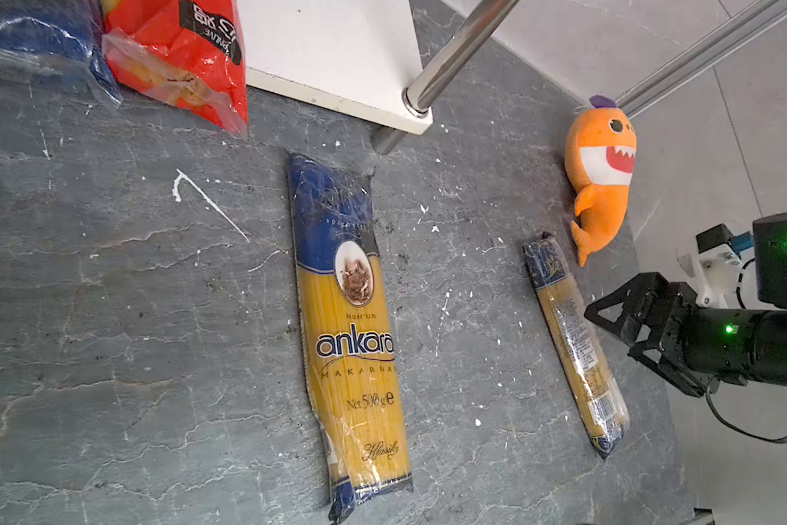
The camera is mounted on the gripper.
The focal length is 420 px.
Does the orange plush shark @ (x=602, y=139) measure less than 60 mm from side to side? Answer: No
Teleop here, how wide is the pasta pack @ (x=350, y=368) so I can set the jaws? Answer: Around 74 mm
Along whichever side is longest, how long is the pasta pack @ (x=350, y=368)? Answer: Around 261 mm
Any idea how far the pasta pack @ (x=350, y=368) is from the orange plush shark @ (x=602, y=139)? Answer: Around 522 mm
